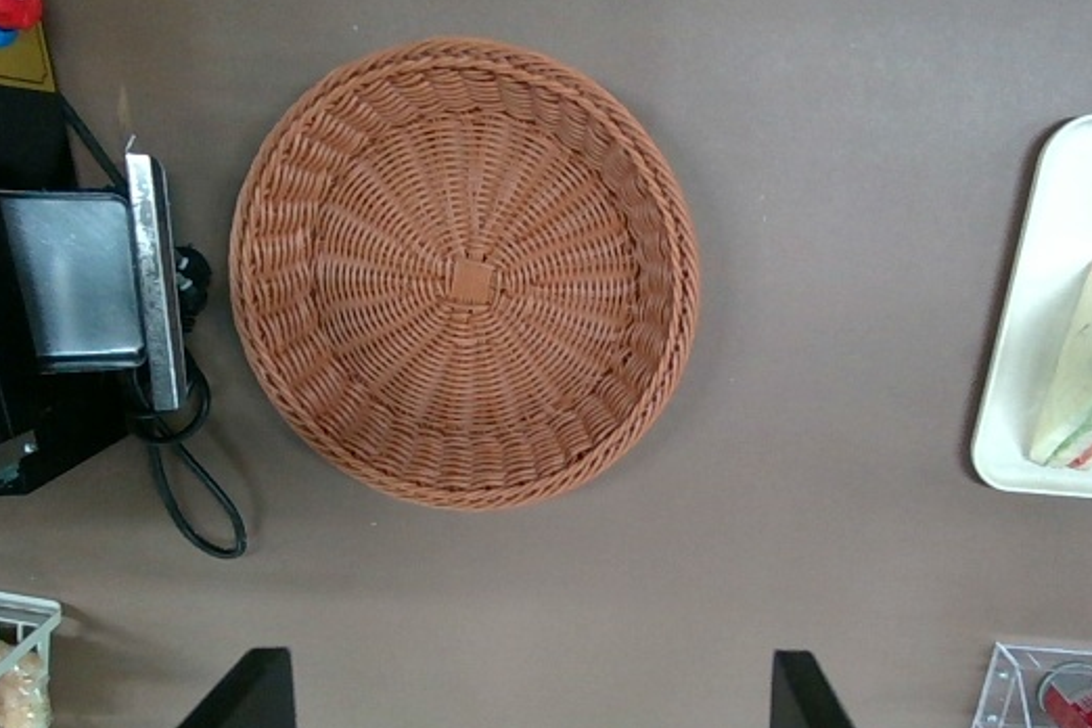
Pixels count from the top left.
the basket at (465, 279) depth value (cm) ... 54.1
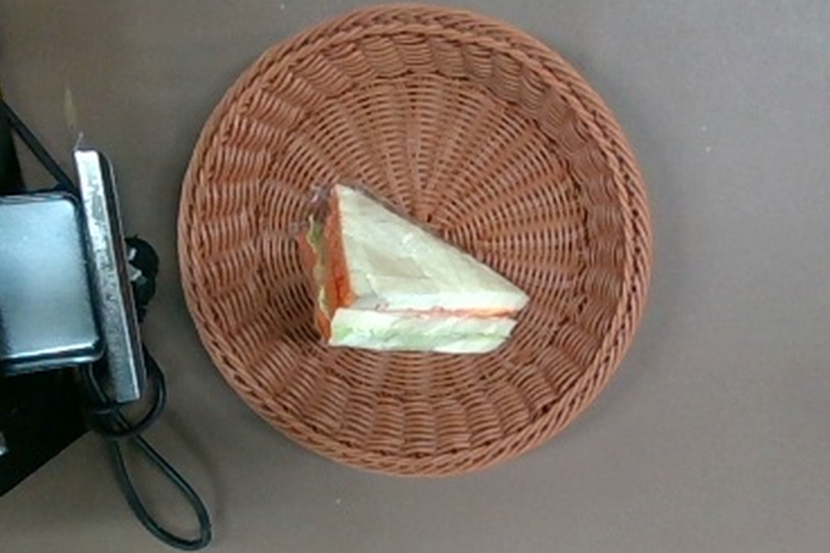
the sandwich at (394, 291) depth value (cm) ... 48.4
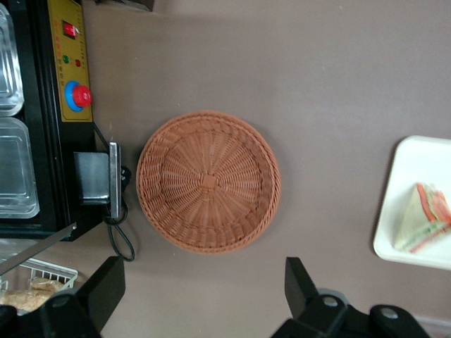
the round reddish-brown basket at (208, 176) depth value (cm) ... 58.2
